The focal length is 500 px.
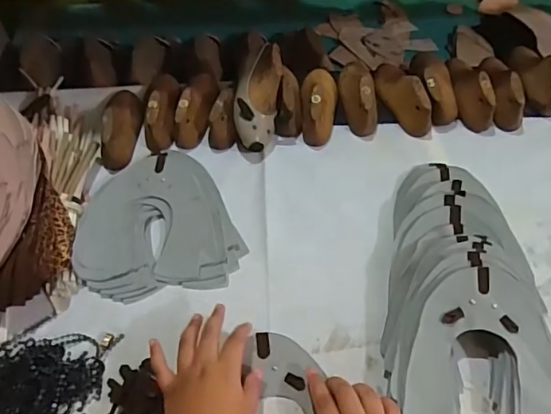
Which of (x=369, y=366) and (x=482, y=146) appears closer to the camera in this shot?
(x=369, y=366)

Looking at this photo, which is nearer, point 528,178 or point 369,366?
point 369,366

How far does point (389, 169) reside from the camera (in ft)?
2.165

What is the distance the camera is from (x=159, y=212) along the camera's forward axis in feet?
2.044

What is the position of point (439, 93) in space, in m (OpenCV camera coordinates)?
(0.220, -0.153, 0.673)

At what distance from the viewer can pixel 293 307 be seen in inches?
21.78

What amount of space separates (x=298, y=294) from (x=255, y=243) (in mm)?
82

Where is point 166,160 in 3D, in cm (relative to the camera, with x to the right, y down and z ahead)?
(-14.2, -6.1, 65.1)

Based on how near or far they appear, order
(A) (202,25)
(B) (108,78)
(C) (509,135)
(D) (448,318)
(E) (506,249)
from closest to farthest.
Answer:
(D) (448,318) → (E) (506,249) → (C) (509,135) → (B) (108,78) → (A) (202,25)

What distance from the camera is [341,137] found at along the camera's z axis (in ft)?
2.290

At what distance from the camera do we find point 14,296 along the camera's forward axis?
0.512 m

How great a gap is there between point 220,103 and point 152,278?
0.246 m

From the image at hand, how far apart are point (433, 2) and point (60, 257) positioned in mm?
961

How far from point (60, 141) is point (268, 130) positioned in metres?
0.273

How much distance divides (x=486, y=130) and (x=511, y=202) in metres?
0.118

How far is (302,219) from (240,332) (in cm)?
18.5

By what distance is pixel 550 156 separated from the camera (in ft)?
2.205

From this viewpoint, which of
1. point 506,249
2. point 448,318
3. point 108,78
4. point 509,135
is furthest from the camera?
point 108,78

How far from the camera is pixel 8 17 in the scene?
101.9cm

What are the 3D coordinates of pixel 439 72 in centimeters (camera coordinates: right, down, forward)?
(23.2, -19.1, 70.9)

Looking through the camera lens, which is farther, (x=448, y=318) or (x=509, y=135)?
(x=509, y=135)

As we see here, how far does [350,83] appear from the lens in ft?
2.321

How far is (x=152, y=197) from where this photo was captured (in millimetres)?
625
